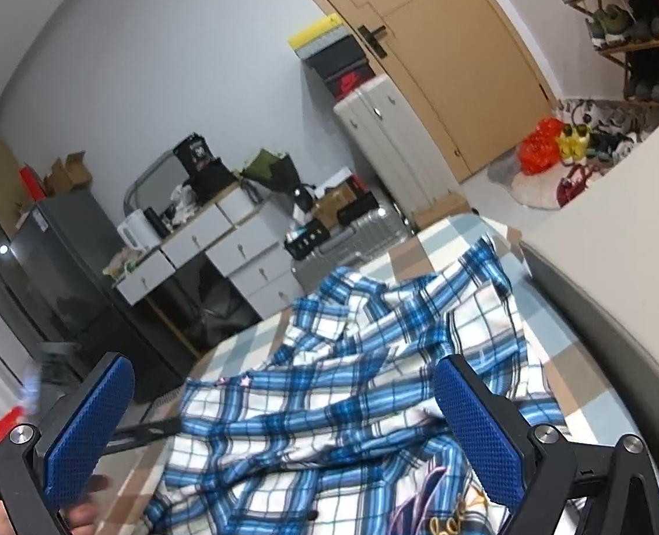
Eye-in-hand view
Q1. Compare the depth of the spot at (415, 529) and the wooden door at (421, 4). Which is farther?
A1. The wooden door.

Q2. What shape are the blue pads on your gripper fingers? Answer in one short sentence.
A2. They are long and flat with rounded ends.

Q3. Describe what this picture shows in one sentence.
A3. A gripper with blue pads is held over a crumpled blue and white plaid garment on a bed, in a tilted view of a cluttered room with a white desk, a dark fridge, a suitcase, a wooden door and a pile of shoes.

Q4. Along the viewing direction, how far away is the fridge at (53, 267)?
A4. Roughly 164 centimeters.

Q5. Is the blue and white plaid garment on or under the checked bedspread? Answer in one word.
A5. On

